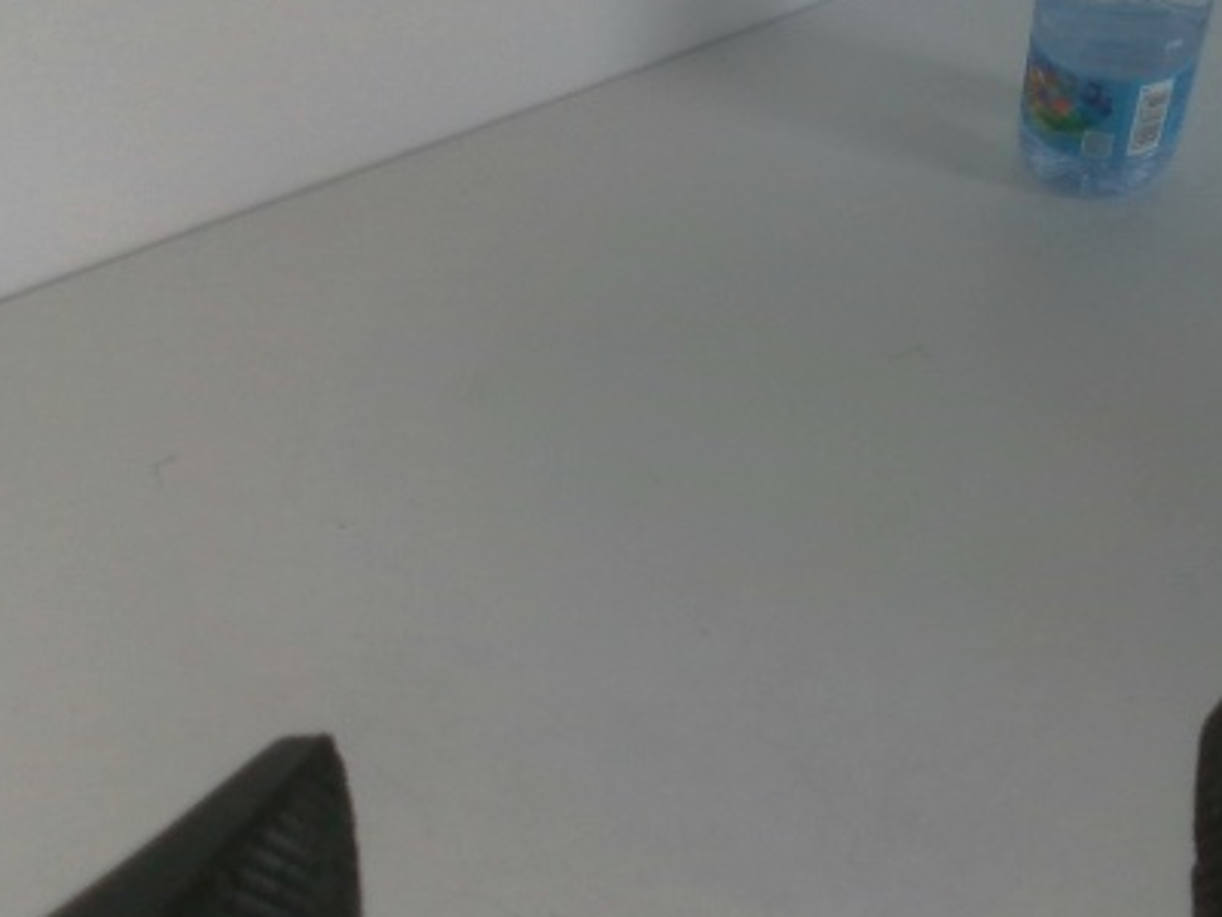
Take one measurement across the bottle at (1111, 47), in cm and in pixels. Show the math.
Actual size ≈ 6.3 cm
Edge pixels: (1031, 36), (1195, 60)
Apparent size = √((1195 - 1031)² + (60 - 36)²) = 166 px
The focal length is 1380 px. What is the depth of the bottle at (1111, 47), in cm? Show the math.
Distance = focal length × actual size / apparent size = 1380 × 6.3 / 166 = 52.4 cm
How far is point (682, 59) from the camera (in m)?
0.66
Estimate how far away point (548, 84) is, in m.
0.63
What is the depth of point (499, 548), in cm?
48.0
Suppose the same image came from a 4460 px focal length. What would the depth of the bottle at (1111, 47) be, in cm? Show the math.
Distance = focal length × actual size / apparent size = 4460 × 6.3 / 166 = 169.3 cm
